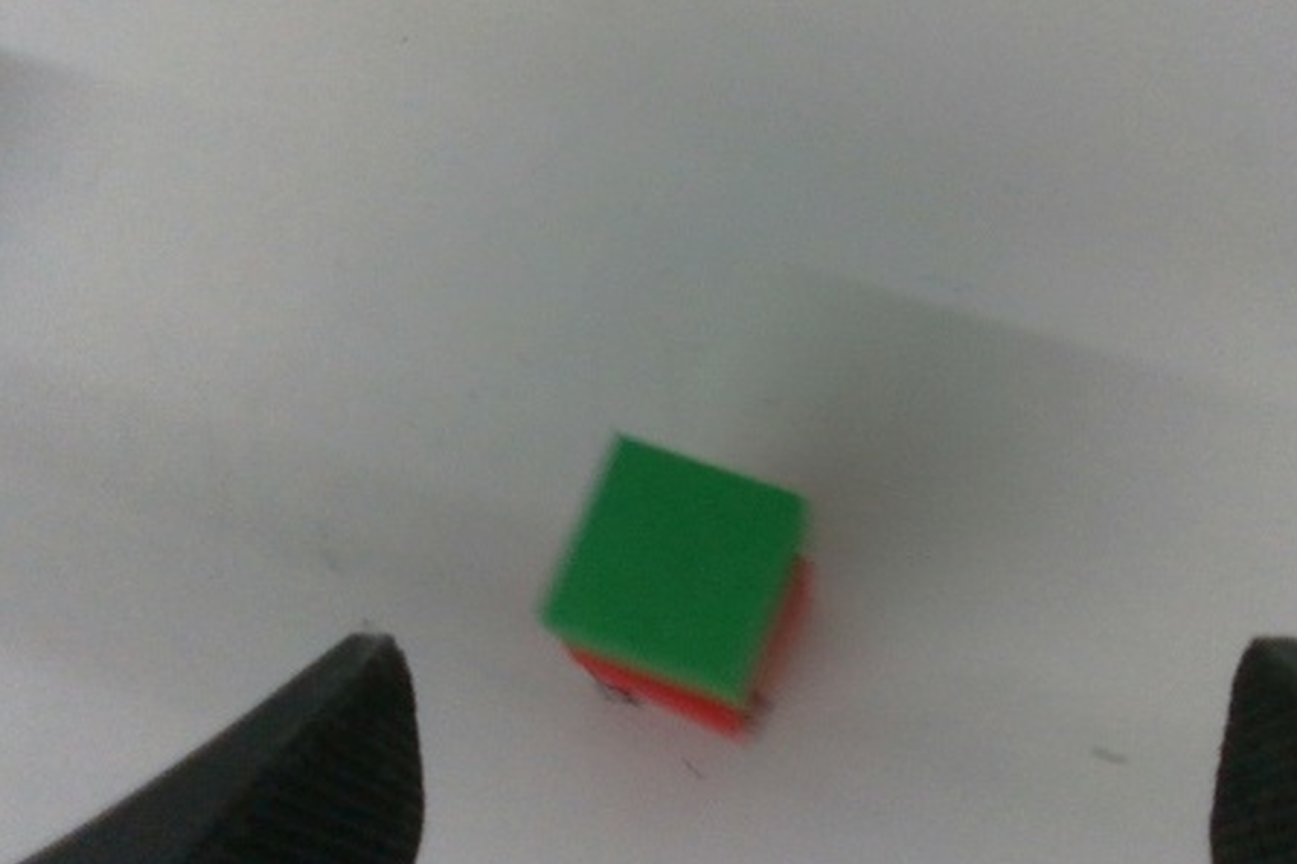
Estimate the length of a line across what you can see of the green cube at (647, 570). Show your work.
Physical size ~ 5.2 cm
Opposite edges: (571, 541), (783, 623)
Size in pixels = sqrt((783 - 571)**2 + (623 - 541)**2) = 227 px
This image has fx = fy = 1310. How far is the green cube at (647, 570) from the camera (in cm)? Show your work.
Depth = focal length * physical size / size in pixels = 1310 * 5.2 / 227 = 30.0 cm
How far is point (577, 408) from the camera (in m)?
0.423
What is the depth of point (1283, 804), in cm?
10.5
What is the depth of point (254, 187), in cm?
45.2
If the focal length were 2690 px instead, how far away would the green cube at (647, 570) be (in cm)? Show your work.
Depth = focal length * physical size / size in pixels = 2690 * 5.2 / 227 = 61.6 cm
